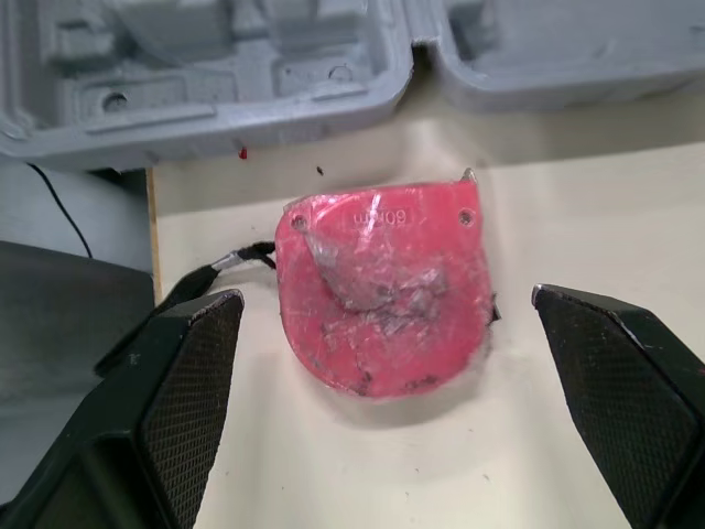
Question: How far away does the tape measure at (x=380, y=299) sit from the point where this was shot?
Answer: 114 mm

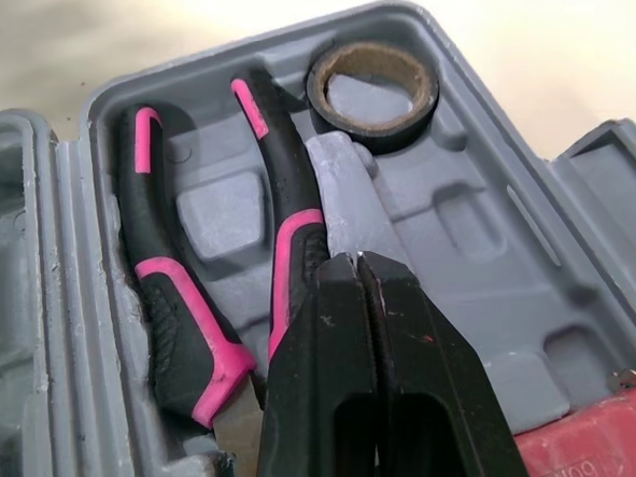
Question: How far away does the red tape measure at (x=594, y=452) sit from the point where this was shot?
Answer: 85 mm

